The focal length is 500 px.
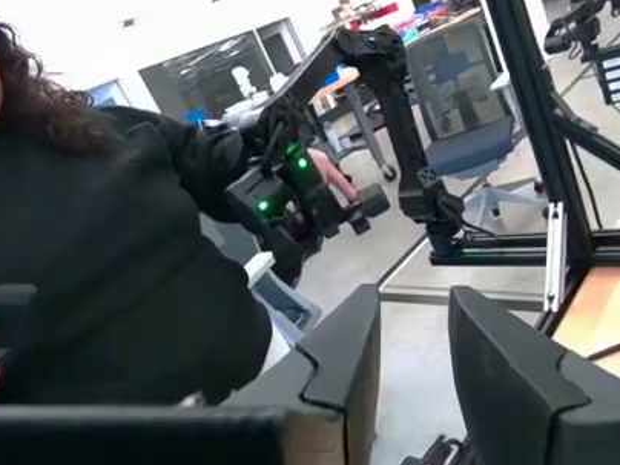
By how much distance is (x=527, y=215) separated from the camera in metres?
2.704

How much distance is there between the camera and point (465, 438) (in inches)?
20.58

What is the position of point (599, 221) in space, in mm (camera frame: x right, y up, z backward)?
(439, 16, -706)

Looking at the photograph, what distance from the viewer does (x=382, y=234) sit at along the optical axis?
11.449 ft

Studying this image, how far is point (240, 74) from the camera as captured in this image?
4.896 m

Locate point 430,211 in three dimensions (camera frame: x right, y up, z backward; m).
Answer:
(0.206, 0.037, -0.829)

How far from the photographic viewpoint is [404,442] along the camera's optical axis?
1.682 m

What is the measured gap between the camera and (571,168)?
2.074 feet

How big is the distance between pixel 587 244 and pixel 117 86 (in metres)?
4.261

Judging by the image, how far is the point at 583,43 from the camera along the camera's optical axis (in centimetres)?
169.5

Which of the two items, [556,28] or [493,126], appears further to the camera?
[493,126]

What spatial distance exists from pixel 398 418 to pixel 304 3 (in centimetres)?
449.0

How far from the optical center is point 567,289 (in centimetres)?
65.5

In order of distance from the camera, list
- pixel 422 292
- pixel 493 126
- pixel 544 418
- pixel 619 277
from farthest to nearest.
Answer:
pixel 493 126, pixel 422 292, pixel 619 277, pixel 544 418

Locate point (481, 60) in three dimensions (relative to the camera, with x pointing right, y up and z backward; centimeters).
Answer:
(99.2, 99.7, -276.1)

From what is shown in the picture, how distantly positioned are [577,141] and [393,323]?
1878mm

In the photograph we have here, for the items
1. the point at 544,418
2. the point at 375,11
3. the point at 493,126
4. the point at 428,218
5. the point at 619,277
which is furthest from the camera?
the point at 375,11

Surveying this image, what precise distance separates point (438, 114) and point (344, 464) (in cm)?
312.0

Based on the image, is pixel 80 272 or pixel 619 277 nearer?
pixel 80 272

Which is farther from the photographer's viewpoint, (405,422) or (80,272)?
(405,422)

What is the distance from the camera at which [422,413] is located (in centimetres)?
175.6

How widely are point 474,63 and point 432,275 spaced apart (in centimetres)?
126.2

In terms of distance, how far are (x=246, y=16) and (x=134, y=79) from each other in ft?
4.133
